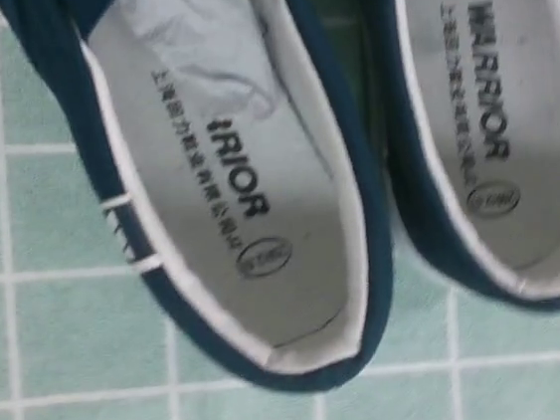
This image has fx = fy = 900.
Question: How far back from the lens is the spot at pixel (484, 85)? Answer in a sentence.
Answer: The spot at pixel (484, 85) has a depth from the camera of 0.258m.

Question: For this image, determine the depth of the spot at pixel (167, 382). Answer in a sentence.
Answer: From the look of it, the spot at pixel (167, 382) is 0.298m from the camera.

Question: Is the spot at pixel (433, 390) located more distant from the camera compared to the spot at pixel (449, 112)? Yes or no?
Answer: Yes

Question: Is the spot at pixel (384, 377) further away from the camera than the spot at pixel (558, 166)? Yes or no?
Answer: Yes

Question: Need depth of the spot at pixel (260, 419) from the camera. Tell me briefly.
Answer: The camera depth at the spot at pixel (260, 419) is 0.301m.

